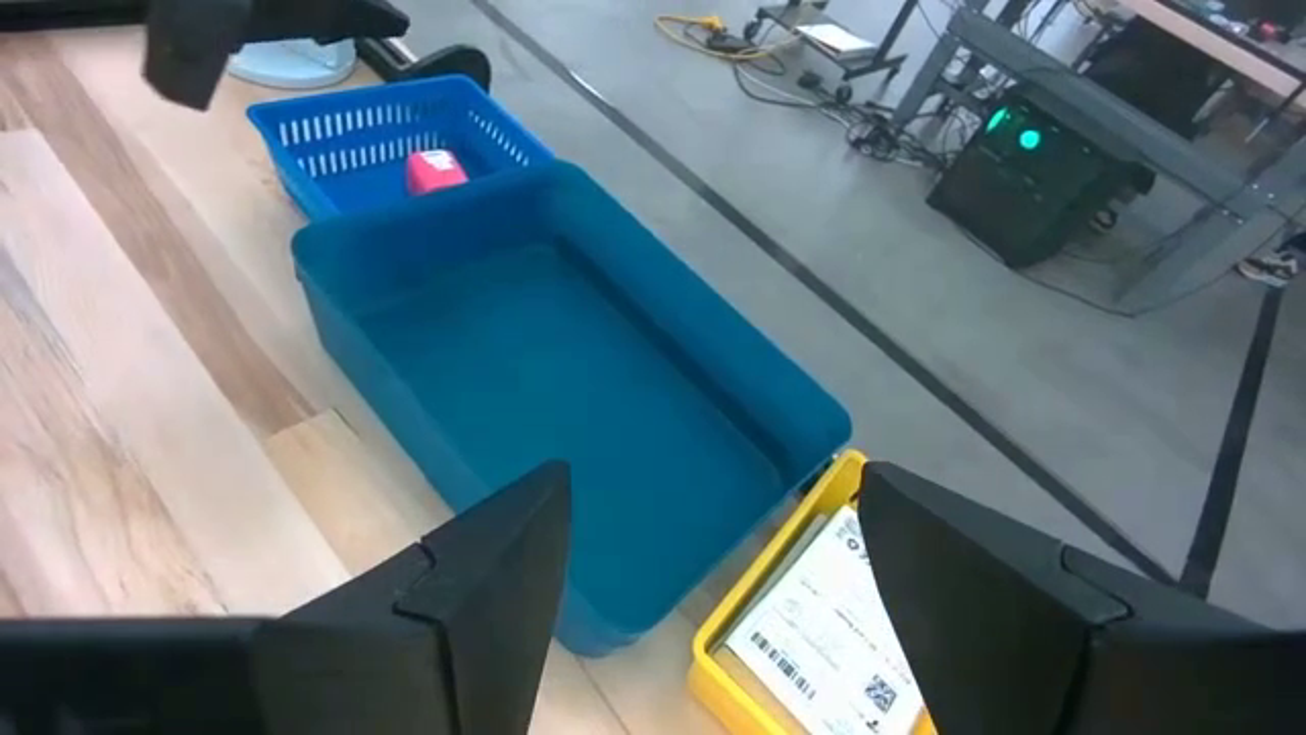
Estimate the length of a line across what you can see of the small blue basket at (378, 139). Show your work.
Physical size ≈ 15.5 cm
Opposite edges: (274, 163), (517, 122)
Size in the image = √((517 − 274)² + (163 − 122)²) = 246 px
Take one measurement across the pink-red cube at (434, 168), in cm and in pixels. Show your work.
Physical size ≈ 3.5 cm
Opposite edges: (405, 175), (459, 164)
Size in the image = √((459 − 405)² + (175 − 164)²) = 55 px
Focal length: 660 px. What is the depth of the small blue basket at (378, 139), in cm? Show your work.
Distance = focal length × physical size ÷ size in the image = 660 × 15.5 ÷ 246 = 41.6 cm
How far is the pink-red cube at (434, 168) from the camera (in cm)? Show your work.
Distance = focal length × physical size ÷ size in the image = 660 × 3.5 ÷ 55 = 42.0 cm
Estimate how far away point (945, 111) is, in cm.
286.4
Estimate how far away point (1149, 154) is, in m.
2.33
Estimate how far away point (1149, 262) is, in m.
2.73
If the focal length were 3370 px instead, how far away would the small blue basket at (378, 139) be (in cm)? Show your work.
Distance = focal length × physical size ÷ size in the image = 3370 × 15.5 ÷ 246 = 212.3 cm
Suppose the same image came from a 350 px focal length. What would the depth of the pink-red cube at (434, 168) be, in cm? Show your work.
Distance = focal length × physical size ÷ size in the image = 350 × 3.5 ÷ 55 = 22.3 cm
